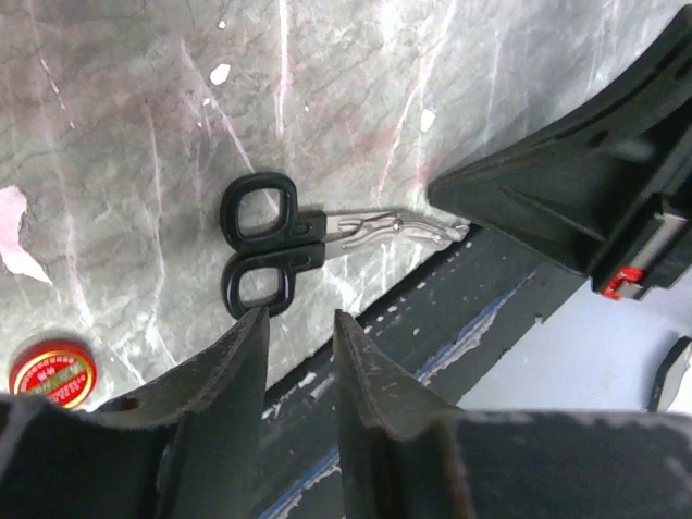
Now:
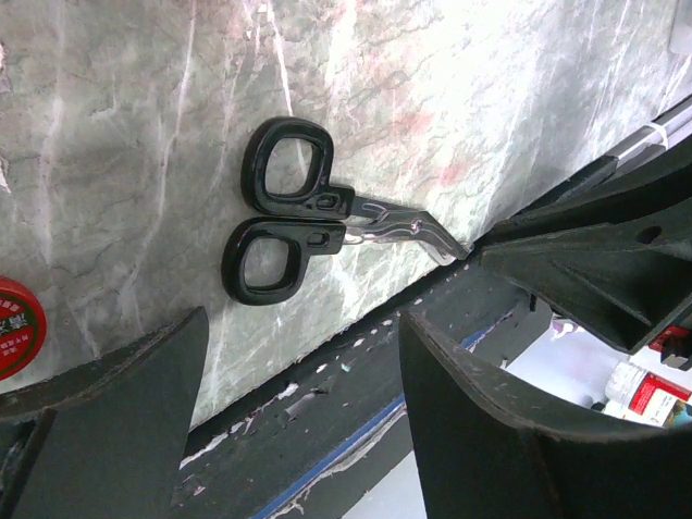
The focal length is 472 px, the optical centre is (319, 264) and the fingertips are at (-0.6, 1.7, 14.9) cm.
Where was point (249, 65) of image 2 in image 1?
[206, 146]
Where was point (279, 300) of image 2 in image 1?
[278, 312]
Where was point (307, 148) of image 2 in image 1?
[274, 191]
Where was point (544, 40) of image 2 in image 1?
[507, 21]
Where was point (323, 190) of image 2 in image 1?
[295, 222]
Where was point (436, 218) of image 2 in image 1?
[421, 212]
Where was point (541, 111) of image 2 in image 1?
[521, 85]
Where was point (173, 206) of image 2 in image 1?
[171, 263]
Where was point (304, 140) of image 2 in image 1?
[268, 188]
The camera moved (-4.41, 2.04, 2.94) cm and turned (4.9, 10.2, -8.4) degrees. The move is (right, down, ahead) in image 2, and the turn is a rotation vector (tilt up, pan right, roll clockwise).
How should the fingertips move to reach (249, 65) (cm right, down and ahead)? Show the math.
Same point in image 1: (206, 146)
Lens distortion: small
With the camera's turn undone = (206, 146) rotated by (-4.9, -10.2, 8.4) degrees = (132, 161)
Parallax in x = 132 - 249 = -117 px
Pixels from centre = 132 - 319 = -187 px
Depth = (focal length × move right - pixels from centre × move ahead) / parallax = (472 × (-4.41) - (-187) × 2.94) / (-117) = (-2081.52 - (-549.78)) / (-117) = -1531.74 / (-117) = 13.1 cm
Right of the camera = (x - centre x) × depth / focal length = (249 - 319) × 13.1 / 472 = -1.9 cm
Down from the camera = (y - centre y) × depth / focal length = (65 - 264) × 13.1 / 472 = -5.5 cm
From the fingertips = (right, down, depth) - fingertips = (-1.9, -5.5, 13.1) - (-0.6, 1.7, 14.9) = (-1.3, -7.2, -1.8) cm
Between the fingers? no
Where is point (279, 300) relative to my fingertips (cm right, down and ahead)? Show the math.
Same point in image 1: (278, 312)
Lens distortion: small
With the camera's turn undone = (278, 312) rotated by (-4.9, -10.2, 8.4) degrees = (180, 342)
Parallax in x = 180 - 279 = -99 px
Pixels from centre = 180 - 319 = -139 px
Depth = (focal length × move right - pixels from centre × move ahead) / parallax = (472 × (-4.41) - (-139) × 2.94) / (-99) = (-2081.52 - (-408.66)) / (-99) = -1672.86 / (-99) = 16.9 cm
Right of the camera = (x - centre x) × depth / focal length = (279 - 319) × 16.9 / 472 = -1.4 cm
Down from the camera = (y - centre y) × depth / focal length = (300 - 264) × 16.9 / 472 = 1.3 cm
From the fingertips = (right, down, depth) - fingertips = (-1.4, 1.3, 16.9) - (-0.6, 1.7, 14.9) = (-0.8, -0.4, 2.0) cm
Between the fingers? no
